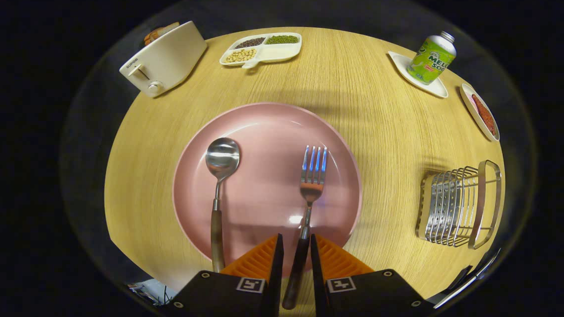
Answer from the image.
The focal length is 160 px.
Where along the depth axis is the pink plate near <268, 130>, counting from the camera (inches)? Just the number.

7.5

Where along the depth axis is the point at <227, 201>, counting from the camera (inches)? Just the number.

6.8

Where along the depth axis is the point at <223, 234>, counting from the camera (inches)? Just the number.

6.4

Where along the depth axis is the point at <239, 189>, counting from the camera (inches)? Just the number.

6.9

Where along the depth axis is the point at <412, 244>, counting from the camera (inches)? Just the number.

5.0

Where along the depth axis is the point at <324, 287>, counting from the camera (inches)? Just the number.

2.2

